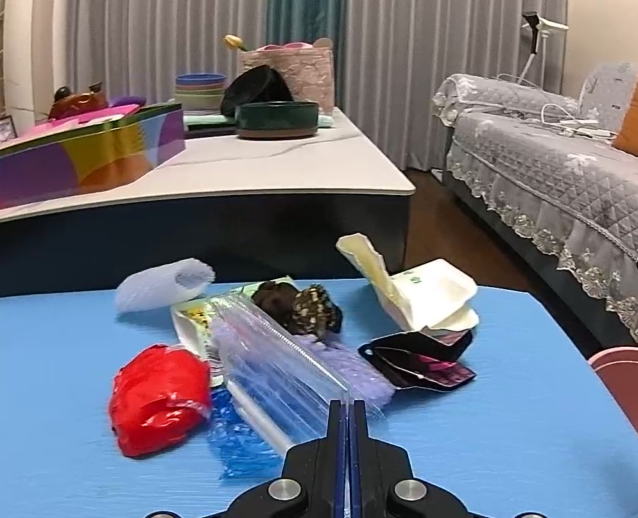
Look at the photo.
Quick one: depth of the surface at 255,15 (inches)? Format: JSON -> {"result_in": 71.0}
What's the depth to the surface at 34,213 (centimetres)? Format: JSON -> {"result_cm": 34.4}
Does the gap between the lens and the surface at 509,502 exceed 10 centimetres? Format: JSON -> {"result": true}
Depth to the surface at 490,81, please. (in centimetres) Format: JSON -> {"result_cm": 153.2}
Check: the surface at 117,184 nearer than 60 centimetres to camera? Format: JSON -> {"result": true}
